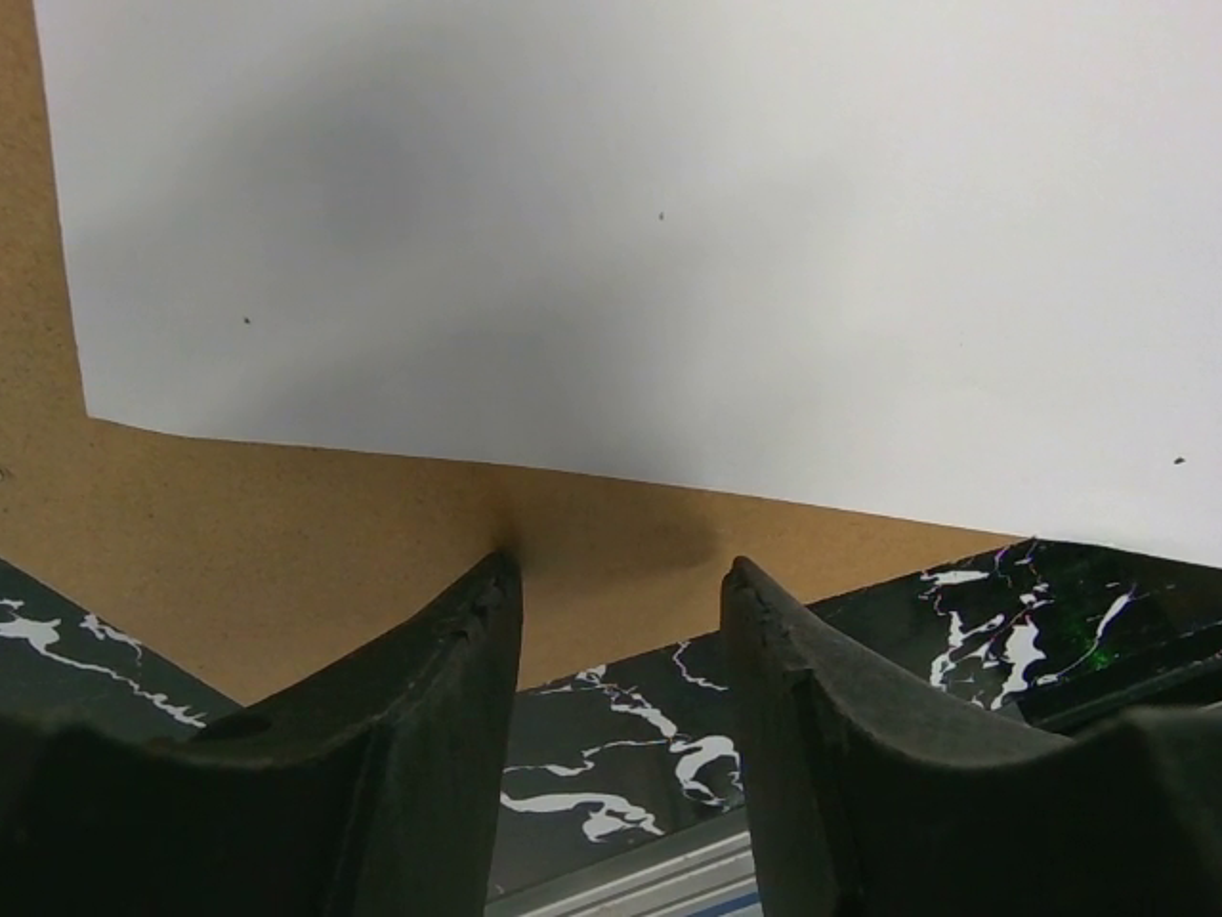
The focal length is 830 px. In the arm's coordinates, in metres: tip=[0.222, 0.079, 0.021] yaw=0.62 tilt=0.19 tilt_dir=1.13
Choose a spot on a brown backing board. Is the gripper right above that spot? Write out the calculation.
Brown backing board: pixel (254, 553)
Going straight down, the gripper lands at: (612, 541)
Offset right in the picture ≈ -0.062 m
Offset up in the picture ≈ 0.008 m
Picture right, in the arm's axes = (cos(yaw), sin(yaw)) = (cos(0.62), sin(0.62)) = (0.814, 0.581)
Picture up, in the arm's axes = (-sin(yaw), cos(yaw)) = (-0.581, 0.814)
Move = offset right * picture right + offset up * picture up = -0.062 * (0.814, 0.581) + 0.008 * (-0.581, 0.814) = (-0.055, -0.030) m
Goal = tip + move = (0.222, 0.079) + (-0.055, -0.030) = (0.167, 0.049) m
Distance to move = sqrt((-0.055)^2 + (-0.030)^2) = 0.063 m
Lined up (within 0.02 m)? 0.063 >= 0.02, so no
